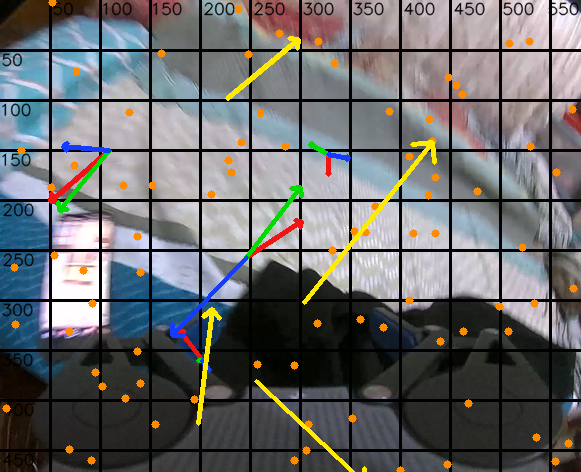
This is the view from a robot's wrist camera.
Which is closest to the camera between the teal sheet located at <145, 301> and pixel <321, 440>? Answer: It's pixel <321, 440>.
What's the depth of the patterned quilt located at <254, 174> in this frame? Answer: Approximately 0.364 m.
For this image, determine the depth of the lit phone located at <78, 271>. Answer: It's about 0.196 m away.
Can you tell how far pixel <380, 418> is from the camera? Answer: Somewhere near 0.051 m.
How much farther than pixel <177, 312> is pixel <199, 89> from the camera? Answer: 0.240 m behind.
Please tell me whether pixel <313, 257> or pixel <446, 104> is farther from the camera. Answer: The more distant is pixel <446, 104>.
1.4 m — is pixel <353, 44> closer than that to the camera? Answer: Yes
